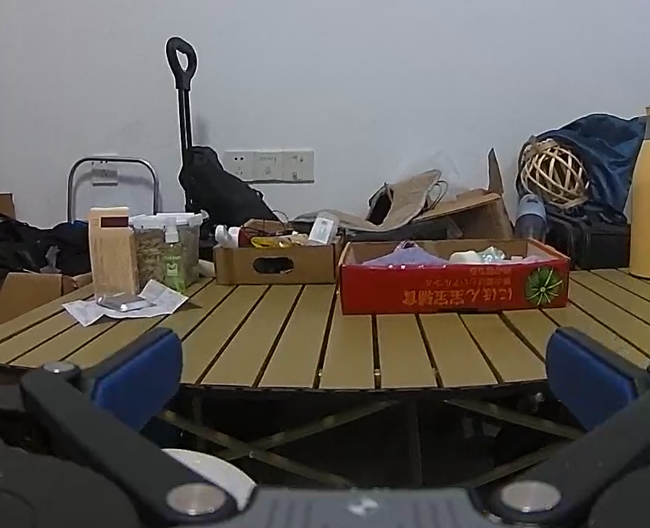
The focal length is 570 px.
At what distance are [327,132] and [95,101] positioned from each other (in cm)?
70.1

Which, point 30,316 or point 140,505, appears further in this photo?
point 30,316

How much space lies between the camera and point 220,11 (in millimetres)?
1492

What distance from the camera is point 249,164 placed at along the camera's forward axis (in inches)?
61.61

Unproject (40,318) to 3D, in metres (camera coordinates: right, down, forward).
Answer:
(-0.414, 0.089, 0.761)

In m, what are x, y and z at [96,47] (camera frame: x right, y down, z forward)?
(-0.695, -0.624, 1.521)

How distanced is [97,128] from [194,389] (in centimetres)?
126.7

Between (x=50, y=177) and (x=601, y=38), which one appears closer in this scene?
(x=601, y=38)

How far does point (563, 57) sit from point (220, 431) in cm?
138.2

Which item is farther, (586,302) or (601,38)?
(601,38)

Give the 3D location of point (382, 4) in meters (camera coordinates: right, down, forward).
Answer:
(0.154, -0.718, 1.465)

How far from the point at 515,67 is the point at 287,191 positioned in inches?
28.80

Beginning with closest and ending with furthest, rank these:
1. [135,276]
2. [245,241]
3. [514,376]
[514,376] → [135,276] → [245,241]

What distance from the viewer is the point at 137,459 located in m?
0.075

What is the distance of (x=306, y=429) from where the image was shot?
0.626 m

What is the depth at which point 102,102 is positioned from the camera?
5.086 feet

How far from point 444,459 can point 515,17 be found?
4.176 ft

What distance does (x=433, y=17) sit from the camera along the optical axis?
146.3 cm

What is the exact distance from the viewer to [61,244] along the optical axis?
1.204m

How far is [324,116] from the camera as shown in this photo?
5.018 ft

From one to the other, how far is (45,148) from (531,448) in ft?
5.113

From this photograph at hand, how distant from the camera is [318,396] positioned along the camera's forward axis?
0.532 metres

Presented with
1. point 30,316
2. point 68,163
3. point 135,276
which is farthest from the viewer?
point 68,163
